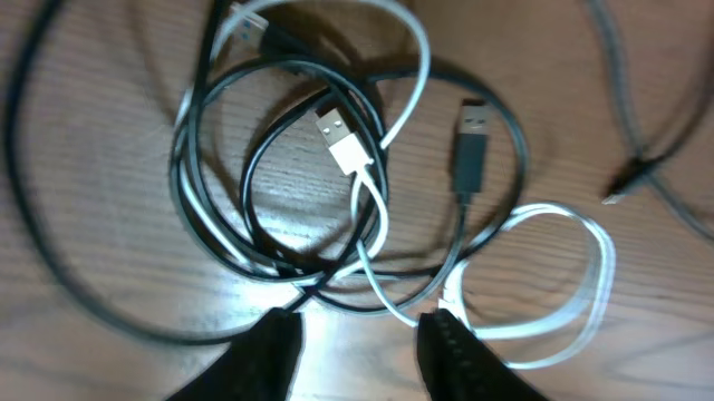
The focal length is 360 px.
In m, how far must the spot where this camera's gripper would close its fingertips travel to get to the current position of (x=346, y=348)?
0.131

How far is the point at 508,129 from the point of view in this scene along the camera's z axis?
0.174 meters

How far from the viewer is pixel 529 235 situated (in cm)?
20.4

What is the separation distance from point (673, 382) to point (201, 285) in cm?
37.7

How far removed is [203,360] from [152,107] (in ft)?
0.451

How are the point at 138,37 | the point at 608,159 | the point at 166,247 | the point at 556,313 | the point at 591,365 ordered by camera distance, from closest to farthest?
the point at 138,37 < the point at 166,247 < the point at 608,159 < the point at 556,313 < the point at 591,365

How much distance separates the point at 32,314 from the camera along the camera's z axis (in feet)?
0.552

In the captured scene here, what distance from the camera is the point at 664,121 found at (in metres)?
0.189

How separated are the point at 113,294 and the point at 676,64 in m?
0.295

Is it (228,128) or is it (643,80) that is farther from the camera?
(643,80)

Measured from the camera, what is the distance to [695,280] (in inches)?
9.80

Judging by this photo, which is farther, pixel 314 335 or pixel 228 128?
pixel 314 335

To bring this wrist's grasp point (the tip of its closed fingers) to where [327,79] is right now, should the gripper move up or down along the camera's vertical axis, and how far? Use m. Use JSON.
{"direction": "up", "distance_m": 0.081}

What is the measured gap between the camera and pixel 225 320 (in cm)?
19.0

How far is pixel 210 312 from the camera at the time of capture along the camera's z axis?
18.6cm

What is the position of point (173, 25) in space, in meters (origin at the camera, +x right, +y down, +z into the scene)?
(-0.068, -0.064, 0.131)

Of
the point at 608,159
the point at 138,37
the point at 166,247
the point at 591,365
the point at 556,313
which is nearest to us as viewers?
the point at 138,37

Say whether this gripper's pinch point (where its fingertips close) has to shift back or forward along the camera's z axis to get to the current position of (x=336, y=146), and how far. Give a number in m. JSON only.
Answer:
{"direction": "forward", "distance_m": 0.056}

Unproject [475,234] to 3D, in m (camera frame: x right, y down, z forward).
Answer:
(0.063, 0.018, 0.197)

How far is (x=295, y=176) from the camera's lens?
16.4 cm

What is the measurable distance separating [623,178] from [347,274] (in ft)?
0.529

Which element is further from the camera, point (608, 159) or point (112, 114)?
point (608, 159)

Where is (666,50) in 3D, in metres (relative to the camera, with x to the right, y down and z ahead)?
(0.147, -0.072, 0.172)

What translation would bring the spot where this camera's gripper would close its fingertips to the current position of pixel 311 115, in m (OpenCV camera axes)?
(-0.019, -0.070, 0.059)

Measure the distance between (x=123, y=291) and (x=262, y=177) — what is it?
3.50 inches

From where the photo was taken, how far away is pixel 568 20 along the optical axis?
157 mm

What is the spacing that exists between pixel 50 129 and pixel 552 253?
0.827 feet
